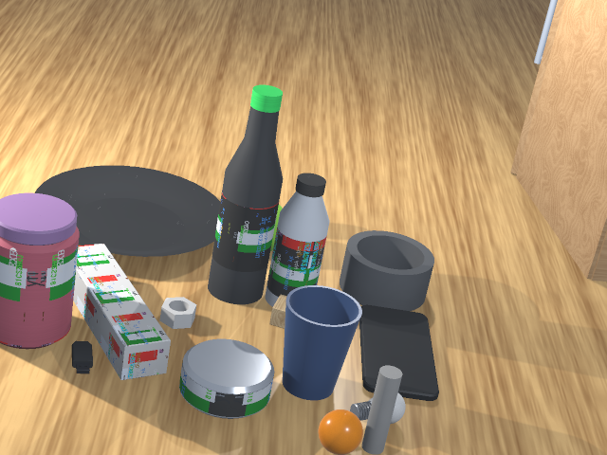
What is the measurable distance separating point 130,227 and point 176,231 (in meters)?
0.053

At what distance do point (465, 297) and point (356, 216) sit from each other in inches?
7.99

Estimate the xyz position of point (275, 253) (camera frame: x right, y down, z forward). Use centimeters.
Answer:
(-2.9, 2.7, 122.1)

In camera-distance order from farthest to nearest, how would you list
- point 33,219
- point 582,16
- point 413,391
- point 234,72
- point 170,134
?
1. point 234,72
2. point 170,134
3. point 582,16
4. point 413,391
5. point 33,219

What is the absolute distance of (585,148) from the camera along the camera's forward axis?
145.2 centimetres

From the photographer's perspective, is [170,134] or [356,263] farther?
[170,134]

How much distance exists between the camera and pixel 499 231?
149.7 cm

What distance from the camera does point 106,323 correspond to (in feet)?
3.613

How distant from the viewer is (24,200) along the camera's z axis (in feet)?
3.570

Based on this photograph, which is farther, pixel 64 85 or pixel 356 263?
pixel 64 85

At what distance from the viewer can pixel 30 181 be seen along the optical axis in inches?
55.22

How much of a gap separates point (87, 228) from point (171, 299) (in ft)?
0.594

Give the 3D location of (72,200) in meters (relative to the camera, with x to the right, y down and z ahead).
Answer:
(-0.269, -0.031, 1.359)

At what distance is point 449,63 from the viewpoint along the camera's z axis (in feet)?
6.807

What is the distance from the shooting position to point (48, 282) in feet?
3.499

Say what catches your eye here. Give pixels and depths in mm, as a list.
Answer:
- jar (36, 269): 1054 mm
- ball (340, 431): 1014 mm

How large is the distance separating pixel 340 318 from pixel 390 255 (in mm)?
237

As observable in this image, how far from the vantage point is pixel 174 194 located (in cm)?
140.7
